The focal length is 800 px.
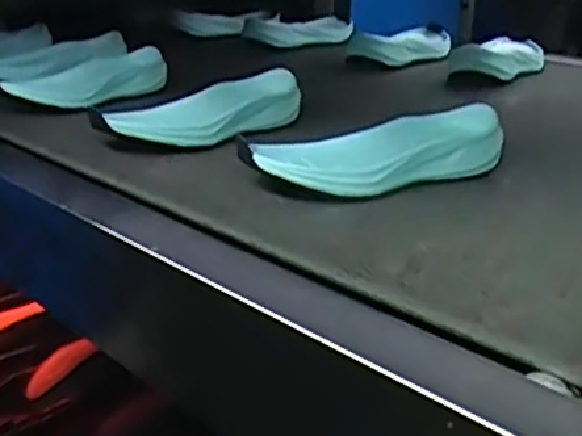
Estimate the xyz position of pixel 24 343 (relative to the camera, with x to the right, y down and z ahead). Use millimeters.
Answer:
(-433, 204, 1286)

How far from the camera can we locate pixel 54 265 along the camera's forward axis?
3.796 feet

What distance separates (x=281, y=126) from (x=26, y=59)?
41.7 cm

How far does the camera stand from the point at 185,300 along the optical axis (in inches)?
47.40

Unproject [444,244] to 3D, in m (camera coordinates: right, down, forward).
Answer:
(0.091, 0.016, 0.478)

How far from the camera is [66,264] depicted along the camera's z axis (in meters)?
1.171

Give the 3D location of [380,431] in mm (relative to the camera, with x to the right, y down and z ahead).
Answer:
(71, 170, 639)

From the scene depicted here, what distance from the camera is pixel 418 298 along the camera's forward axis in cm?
41.3

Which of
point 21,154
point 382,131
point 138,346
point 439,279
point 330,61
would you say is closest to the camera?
point 439,279

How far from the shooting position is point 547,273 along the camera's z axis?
0.438m

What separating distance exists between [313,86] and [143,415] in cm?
47.8

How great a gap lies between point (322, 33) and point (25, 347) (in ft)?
2.233

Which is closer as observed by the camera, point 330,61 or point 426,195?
point 426,195

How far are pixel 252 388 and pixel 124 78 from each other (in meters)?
0.434

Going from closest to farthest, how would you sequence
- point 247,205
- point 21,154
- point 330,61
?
point 247,205 < point 21,154 < point 330,61

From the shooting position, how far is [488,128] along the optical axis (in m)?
0.605

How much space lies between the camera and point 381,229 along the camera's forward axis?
505 mm

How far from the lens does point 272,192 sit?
1.858 ft

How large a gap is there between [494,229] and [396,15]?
3.289 ft

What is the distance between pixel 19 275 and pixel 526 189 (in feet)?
2.603

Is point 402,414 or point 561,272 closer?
point 561,272

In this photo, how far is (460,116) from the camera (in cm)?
61.6

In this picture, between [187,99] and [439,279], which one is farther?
[187,99]
